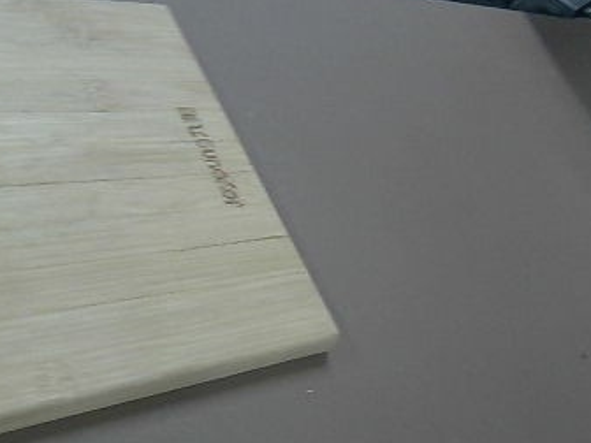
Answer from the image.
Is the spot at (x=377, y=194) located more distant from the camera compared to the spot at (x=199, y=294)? Yes.
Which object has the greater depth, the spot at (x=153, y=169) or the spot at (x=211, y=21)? The spot at (x=211, y=21).
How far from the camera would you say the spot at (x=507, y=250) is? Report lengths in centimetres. 54.9 cm.
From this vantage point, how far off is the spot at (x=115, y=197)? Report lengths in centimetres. 41.2 cm.
